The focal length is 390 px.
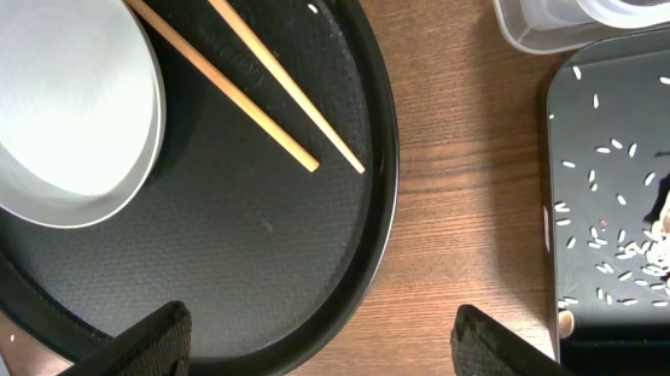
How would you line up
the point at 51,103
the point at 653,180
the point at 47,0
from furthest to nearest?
1. the point at 51,103
2. the point at 47,0
3. the point at 653,180

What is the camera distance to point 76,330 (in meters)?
0.318

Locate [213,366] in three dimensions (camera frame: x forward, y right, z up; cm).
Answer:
(29.8, -9.4, -13.8)

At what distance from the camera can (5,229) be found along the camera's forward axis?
0.310 meters

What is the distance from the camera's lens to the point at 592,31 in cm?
19.6

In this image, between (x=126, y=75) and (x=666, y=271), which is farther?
(x=126, y=75)

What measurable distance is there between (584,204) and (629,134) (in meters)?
0.043

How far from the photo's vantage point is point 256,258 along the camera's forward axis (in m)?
0.272

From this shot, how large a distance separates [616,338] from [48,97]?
0.407 m

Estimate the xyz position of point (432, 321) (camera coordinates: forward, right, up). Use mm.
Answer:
(264, 65, -88)

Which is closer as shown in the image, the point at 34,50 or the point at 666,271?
the point at 666,271

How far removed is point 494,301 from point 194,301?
0.210 m

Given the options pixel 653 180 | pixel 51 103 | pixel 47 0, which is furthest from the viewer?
pixel 51 103

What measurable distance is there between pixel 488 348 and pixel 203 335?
27.0cm

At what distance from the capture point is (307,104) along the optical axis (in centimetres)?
23.5

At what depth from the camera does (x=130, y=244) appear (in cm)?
29.0

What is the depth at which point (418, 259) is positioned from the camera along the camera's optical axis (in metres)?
0.255

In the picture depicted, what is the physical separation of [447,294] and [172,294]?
0.200m

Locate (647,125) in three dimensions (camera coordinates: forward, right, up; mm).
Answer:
(210, 164, 33)

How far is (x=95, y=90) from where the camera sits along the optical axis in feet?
0.860

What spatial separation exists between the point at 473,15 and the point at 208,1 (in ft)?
0.512

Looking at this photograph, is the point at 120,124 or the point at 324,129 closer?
the point at 324,129

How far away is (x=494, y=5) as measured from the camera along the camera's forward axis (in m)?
0.210
